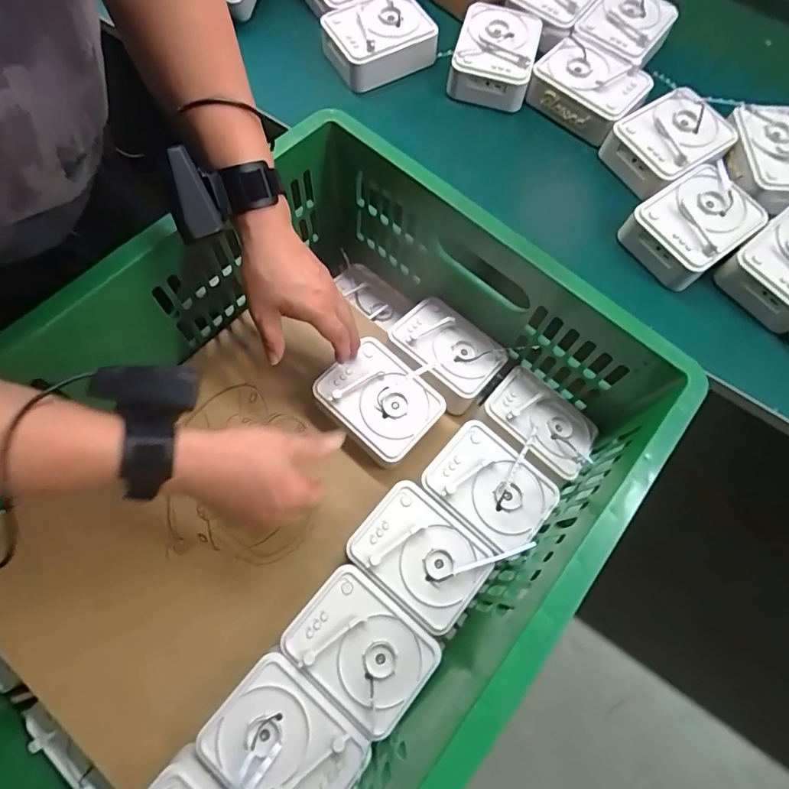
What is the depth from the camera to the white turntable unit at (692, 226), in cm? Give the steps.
Edges: (640, 263), (738, 187)
True size across the view ~ 13.8 cm
Apparent size = sqrt((738 - 640)**2 + (263 - 187)**2) = 124 px
Focal length ~ 480 px
Distance from the camera = focal length * true size / apparent size = 480 * 13.8 / 124 = 53.4 cm
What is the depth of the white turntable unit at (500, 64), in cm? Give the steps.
Edges: (506, 7), (481, 106)
True size across the view ~ 13.1 cm
Apparent size = sqrt((506 - 481)**2 + (106 - 7)**2) = 102 px
Distance from the camera = focal length * true size / apparent size = 480 * 13.1 / 102 = 61.6 cm
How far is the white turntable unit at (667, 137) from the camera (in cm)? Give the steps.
Edges: (612, 171), (717, 112)
True size across the view ~ 14.4 cm
Apparent size = sqrt((717 - 612)**2 + (171 - 112)**2) = 120 px
Distance from the camera = focal length * true size / apparent size = 480 * 14.4 / 120 = 57.6 cm
